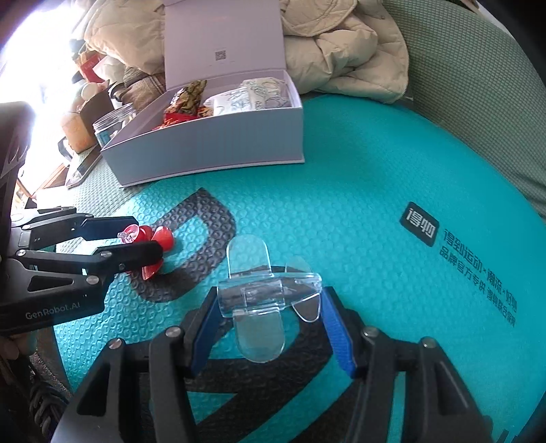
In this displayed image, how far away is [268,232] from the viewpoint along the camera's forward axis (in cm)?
15.9

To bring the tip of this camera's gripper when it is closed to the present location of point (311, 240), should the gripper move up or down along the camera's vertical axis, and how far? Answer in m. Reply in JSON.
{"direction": "up", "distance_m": 0.033}

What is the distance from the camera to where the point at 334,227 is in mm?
157

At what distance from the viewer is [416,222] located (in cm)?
15.5

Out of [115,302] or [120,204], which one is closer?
[115,302]

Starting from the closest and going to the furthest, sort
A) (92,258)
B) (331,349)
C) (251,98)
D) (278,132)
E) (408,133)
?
(92,258) < (331,349) < (278,132) < (251,98) < (408,133)

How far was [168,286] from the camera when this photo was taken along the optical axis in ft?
0.455

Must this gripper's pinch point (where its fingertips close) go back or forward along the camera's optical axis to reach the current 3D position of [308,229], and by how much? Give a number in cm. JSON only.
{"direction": "forward", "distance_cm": 2.9}

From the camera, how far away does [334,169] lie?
19.4 cm

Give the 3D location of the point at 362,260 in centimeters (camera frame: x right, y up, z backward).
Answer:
(6.5, -1.8, -14.0)

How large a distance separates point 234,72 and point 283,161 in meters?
0.240

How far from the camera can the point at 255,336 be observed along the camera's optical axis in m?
0.102

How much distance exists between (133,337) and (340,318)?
0.456 ft

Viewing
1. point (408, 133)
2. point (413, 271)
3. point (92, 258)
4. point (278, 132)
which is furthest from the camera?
point (408, 133)

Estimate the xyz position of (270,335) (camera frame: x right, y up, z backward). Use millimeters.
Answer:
(0, -53, -103)

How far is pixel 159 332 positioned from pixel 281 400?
91 millimetres

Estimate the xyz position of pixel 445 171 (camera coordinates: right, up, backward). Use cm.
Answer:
(22.7, 8.4, -19.4)

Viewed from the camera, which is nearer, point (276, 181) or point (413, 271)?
point (413, 271)

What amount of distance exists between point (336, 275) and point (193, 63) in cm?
40.6

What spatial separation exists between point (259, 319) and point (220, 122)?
0.158m

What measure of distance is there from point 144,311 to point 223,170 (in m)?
0.151

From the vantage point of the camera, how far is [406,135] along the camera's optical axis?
23.9 centimetres

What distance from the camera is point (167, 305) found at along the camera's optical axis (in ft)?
0.428

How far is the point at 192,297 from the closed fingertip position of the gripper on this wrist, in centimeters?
5.6

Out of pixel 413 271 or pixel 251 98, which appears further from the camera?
pixel 251 98

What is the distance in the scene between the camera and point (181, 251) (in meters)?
0.155

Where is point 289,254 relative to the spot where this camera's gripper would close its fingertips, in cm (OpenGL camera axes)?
(1.2, 2.3, -1.8)
